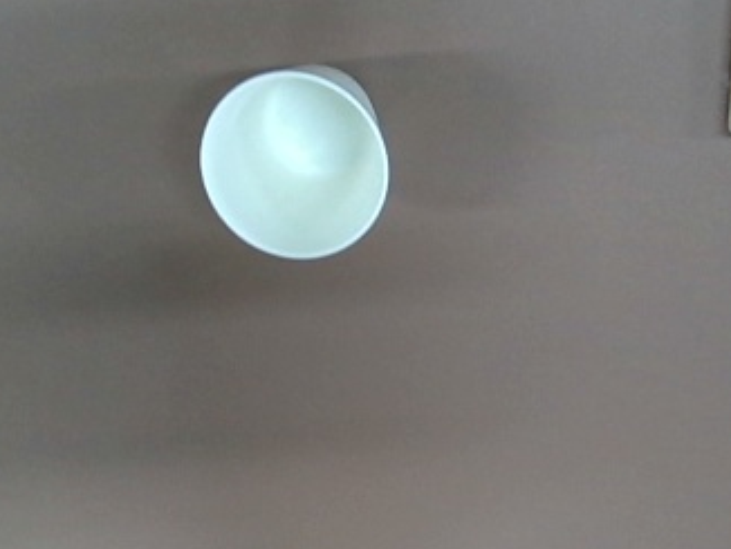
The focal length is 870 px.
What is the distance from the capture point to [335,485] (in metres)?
0.511

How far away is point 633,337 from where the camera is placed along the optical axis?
0.462 m

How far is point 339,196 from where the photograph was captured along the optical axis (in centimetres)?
40.6

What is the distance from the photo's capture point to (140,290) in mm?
471

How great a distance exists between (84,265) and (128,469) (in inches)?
5.11

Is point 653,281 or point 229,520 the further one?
point 229,520

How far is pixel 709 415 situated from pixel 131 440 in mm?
334

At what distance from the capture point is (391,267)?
0.457 meters

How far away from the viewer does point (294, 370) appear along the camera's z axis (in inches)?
19.02

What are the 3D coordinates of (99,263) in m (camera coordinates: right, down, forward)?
(-0.139, -0.005, 0.467)

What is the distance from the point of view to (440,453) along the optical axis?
0.498m

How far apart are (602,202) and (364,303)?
13.4 cm

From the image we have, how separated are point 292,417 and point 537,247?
168mm

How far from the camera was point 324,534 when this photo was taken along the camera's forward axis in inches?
20.70

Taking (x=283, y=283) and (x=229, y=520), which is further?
(x=229, y=520)

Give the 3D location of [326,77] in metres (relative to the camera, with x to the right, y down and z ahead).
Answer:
(-0.015, -0.080, 0.364)

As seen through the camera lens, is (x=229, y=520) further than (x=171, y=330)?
Yes

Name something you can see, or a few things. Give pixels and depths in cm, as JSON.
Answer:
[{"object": "cup", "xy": [297, 164], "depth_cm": 43.4}]
